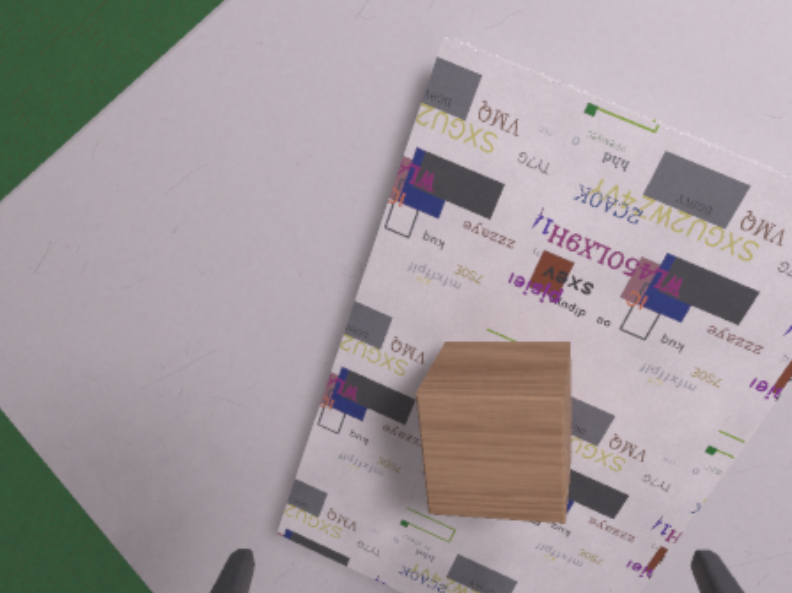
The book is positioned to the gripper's right.
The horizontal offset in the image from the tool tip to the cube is 0.014 m right.
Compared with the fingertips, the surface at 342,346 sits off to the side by 0.042 m left.
